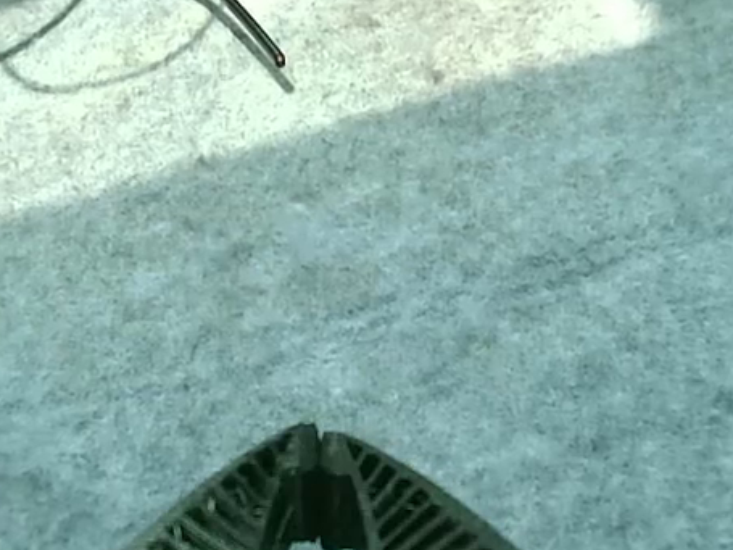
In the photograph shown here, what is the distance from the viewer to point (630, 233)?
0.187 m

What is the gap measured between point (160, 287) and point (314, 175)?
0.179ft

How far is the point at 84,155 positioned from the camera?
232 millimetres

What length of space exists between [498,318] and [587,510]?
50 mm

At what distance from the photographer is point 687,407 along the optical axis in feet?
0.540

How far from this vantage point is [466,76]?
221 mm

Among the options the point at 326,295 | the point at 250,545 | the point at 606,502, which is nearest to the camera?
the point at 250,545

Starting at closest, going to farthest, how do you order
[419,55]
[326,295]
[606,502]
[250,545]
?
[250,545], [606,502], [326,295], [419,55]

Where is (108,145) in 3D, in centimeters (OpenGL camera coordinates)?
(-8.1, 4.0, -23.3)

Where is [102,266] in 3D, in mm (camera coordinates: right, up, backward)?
(-76, 2, -211)

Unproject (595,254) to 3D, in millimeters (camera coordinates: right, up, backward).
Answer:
(59, 5, -186)

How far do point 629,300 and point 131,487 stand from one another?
132mm

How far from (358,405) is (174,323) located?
0.057 m

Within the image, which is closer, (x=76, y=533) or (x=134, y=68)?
(x=76, y=533)

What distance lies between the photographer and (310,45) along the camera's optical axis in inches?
9.38

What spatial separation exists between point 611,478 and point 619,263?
55 mm

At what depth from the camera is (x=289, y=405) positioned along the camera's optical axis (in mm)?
182

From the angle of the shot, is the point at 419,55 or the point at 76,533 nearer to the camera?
the point at 76,533

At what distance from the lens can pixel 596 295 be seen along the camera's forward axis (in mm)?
181

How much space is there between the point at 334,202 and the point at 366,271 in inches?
0.99

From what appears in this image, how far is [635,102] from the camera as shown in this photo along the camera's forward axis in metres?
0.206

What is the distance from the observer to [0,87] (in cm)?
25.3

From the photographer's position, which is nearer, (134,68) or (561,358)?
(561,358)
